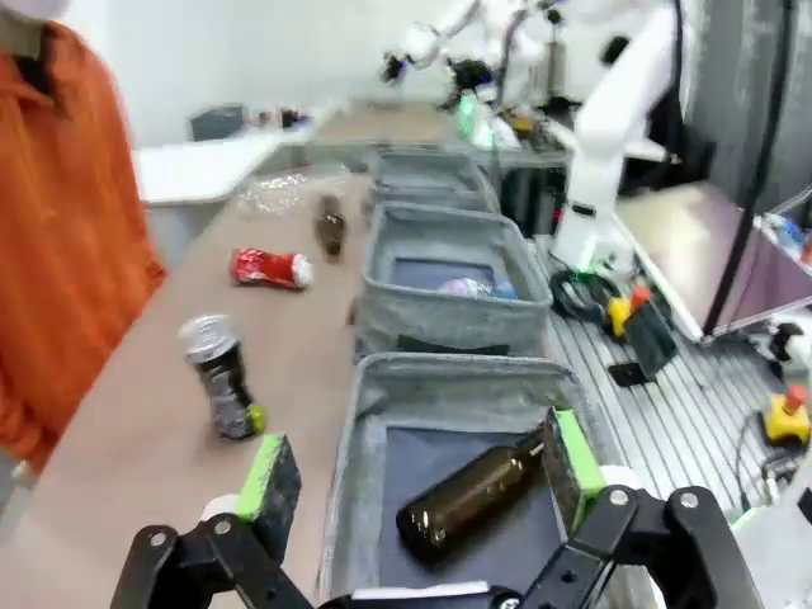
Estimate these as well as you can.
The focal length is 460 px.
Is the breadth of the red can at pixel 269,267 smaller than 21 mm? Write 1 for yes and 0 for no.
0

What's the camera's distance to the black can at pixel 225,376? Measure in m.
0.392 m or so.

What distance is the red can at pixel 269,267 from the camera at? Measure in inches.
About 26.3 in from the camera.

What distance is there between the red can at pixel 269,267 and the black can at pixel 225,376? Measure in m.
Around 0.307 m, point to point.

